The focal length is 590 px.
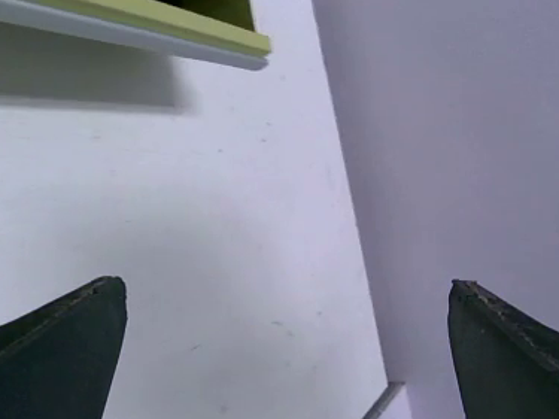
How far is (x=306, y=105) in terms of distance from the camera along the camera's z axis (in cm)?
62.3

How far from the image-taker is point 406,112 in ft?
2.29

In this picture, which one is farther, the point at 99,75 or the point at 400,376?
the point at 400,376

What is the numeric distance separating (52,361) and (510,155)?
0.63 m

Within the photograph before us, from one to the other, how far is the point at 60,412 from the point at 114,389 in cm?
22.2

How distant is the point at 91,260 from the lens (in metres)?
0.32

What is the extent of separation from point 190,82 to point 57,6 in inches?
8.17

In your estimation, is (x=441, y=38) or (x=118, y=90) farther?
(x=441, y=38)

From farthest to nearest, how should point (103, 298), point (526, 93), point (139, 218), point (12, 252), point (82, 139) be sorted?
1. point (526, 93)
2. point (139, 218)
3. point (82, 139)
4. point (12, 252)
5. point (103, 298)

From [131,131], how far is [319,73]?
1.151 ft

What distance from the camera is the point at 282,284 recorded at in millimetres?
510

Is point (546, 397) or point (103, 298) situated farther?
point (103, 298)

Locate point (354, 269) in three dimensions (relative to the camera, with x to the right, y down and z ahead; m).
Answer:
(0.085, 0.068, 0.664)

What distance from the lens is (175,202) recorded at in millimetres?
398

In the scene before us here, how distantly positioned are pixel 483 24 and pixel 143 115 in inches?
17.30

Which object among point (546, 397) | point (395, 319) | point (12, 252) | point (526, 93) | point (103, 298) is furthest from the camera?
point (395, 319)

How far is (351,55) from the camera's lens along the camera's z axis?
2.366 ft

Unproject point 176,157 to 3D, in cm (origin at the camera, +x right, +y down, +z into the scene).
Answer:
(-7.0, -3.6, 40.9)

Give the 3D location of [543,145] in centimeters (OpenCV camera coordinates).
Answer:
(29.2, -7.1, 63.6)

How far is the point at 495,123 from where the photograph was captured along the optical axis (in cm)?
65.5

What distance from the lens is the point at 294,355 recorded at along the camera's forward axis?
0.51 m

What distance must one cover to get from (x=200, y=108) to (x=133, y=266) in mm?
147

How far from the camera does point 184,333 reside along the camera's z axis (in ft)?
1.25
